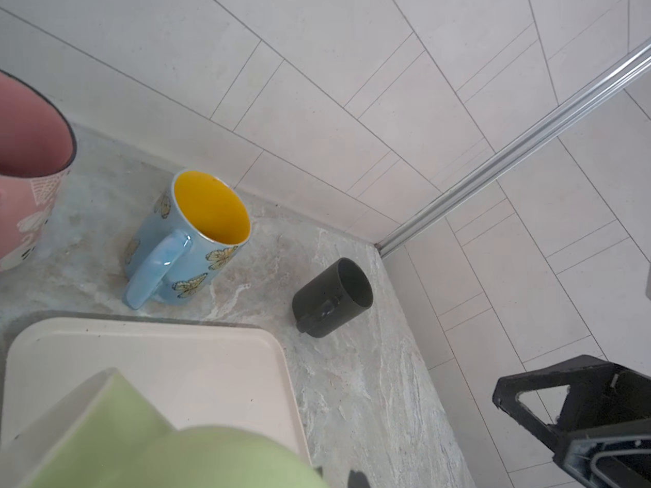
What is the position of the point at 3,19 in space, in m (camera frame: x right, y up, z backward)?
(-0.302, 0.195, -0.354)

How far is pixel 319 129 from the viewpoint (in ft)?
1.913

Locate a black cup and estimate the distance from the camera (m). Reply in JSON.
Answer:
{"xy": [330, 300], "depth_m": 0.469}

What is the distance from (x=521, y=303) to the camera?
0.720m

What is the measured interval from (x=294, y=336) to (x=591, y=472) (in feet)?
1.259

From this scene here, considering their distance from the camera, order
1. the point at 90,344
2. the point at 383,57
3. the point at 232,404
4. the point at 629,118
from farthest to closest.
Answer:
1. the point at 629,118
2. the point at 383,57
3. the point at 232,404
4. the point at 90,344

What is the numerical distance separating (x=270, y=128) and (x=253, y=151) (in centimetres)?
4.6

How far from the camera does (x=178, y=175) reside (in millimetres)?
325

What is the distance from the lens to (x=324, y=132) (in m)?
0.591

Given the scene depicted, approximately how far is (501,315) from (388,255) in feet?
1.046

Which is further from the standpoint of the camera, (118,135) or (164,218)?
(118,135)

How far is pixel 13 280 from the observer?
287mm

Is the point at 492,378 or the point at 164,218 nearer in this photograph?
the point at 164,218

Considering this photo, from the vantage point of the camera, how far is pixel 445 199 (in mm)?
856

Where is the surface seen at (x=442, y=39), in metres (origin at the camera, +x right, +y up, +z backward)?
(0.166, 0.268, -0.528)

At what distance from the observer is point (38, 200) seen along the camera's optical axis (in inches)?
9.51

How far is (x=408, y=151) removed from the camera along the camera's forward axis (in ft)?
2.278

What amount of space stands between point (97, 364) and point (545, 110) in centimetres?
84.6
